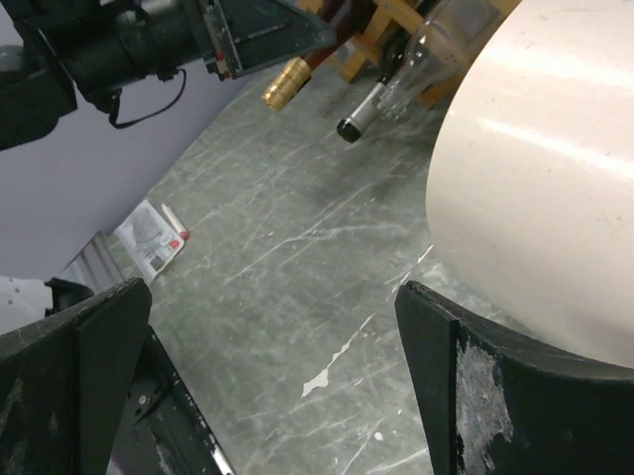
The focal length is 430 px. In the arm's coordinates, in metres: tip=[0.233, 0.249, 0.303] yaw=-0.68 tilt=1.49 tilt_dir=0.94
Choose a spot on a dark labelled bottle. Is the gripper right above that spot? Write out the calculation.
Dark labelled bottle: pixel (353, 20)
Spot straight below the gripper: (449, 434)
Gap right in the picture ≈ 0.007 m (measured in the arm's xy plane; from this camera angle, the point appears left of the landing spot)
Gap up in the picture ≈ 0.408 m
Picture right, in the arm's axes = (cos(yaw), sin(yaw)) = (cos(-0.68), sin(-0.68)) = (0.778, -0.629)
Picture up, in the arm's axes = (-sin(yaw), cos(yaw)) = (0.629, 0.778)
Move = gap right × picture right + gap up × picture up = 0.007 × (0.778, -0.629) + 0.408 × (0.629, 0.778) = (0.262, 0.313) m
New position = tip + move = (0.233, 0.249) + (0.262, 0.313) = (0.495, 0.562) m
Length of the move = √(0.262² + 0.313²) = 0.408 m
Lined up (within 0.02 m)? 0.408 ≥ 0.02, so no
